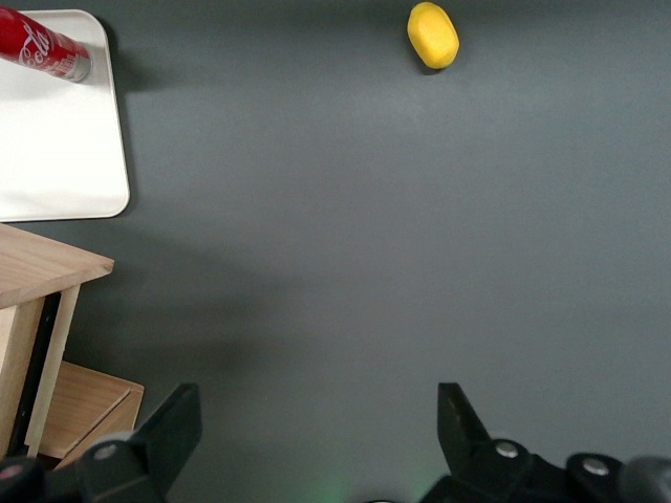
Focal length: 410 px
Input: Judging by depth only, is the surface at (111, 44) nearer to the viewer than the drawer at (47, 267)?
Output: No.
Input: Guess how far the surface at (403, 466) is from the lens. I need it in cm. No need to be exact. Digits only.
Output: 67
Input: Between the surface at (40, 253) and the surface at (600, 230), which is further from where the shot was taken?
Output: surface at (600, 230)
